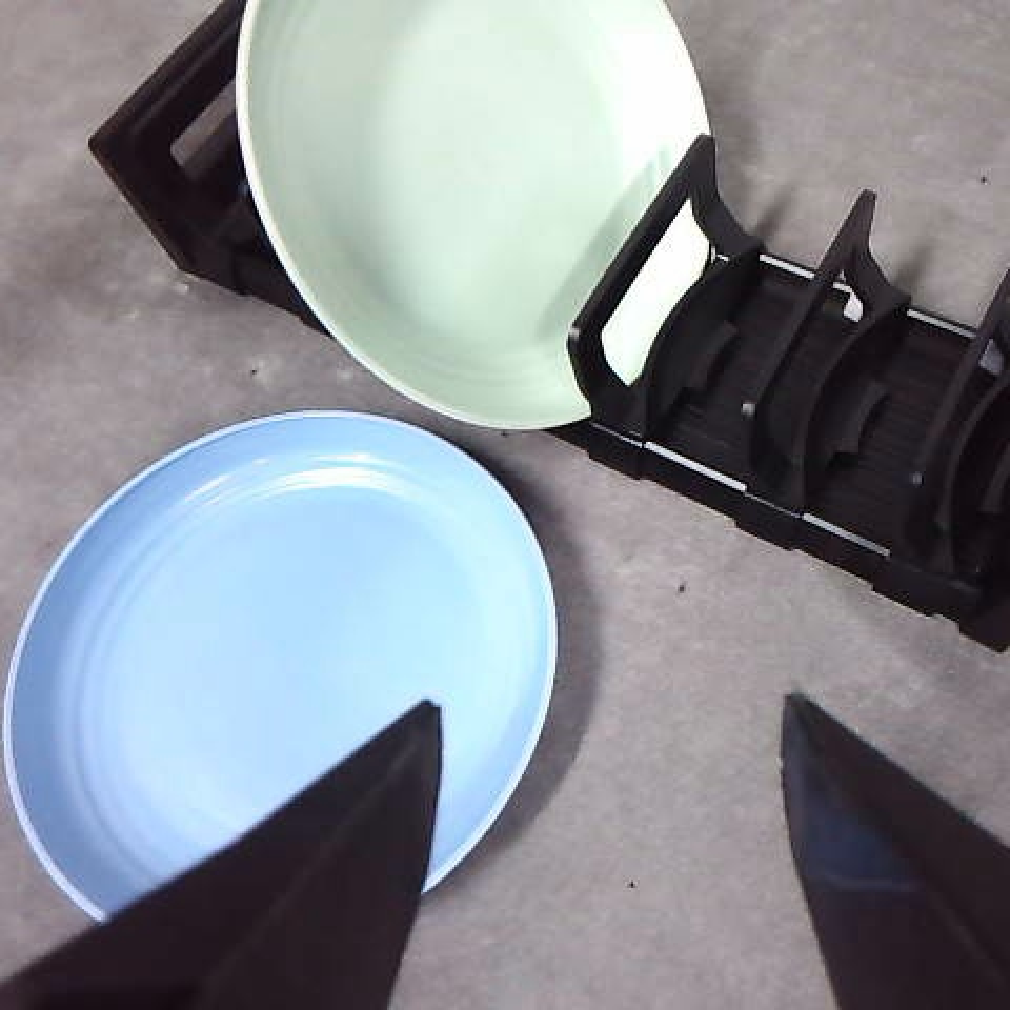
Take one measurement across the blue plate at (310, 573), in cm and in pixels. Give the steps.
Actual size ≈ 19.4 cm
Opposite edges: (10, 682), (554, 633)
Size in pixels = √((554 - 10)² + (682 - 633)²) = 546 px
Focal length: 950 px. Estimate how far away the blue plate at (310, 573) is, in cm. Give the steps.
Depth = focal length · actual size / size in pixels = 950 · 19.4 / 546 = 33.8 cm
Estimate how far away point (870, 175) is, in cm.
44.2
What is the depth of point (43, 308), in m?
0.45
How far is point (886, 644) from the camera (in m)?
0.35
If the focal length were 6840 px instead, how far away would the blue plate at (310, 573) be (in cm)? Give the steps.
Depth = focal length · actual size / size in pixels = 6840 · 19.4 / 546 = 243.0 cm
